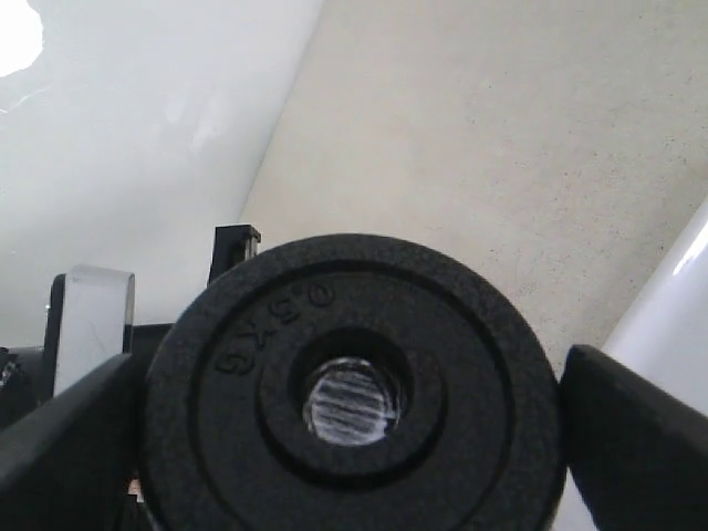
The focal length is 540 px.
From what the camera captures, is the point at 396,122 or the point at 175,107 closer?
the point at 396,122

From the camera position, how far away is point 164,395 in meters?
0.11

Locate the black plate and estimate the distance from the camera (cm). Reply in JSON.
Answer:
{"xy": [454, 403], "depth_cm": 11.1}

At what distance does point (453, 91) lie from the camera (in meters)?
0.51

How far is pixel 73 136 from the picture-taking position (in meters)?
0.67

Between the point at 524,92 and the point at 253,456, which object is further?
the point at 524,92

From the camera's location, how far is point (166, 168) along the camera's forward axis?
0.75 meters

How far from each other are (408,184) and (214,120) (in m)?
0.36

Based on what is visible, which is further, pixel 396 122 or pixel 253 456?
pixel 396 122

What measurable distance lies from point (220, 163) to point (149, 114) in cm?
11.7

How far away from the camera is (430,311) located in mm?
120

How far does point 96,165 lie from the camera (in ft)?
2.29

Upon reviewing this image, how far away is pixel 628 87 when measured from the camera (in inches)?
13.52

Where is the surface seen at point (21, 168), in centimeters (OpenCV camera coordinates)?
(-39.2, -8.7, 65.2)

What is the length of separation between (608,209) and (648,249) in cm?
3.8

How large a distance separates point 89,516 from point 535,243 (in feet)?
1.05

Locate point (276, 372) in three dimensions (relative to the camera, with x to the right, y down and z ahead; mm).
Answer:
(-15, 26, 110)

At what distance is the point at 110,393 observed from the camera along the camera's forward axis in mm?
103
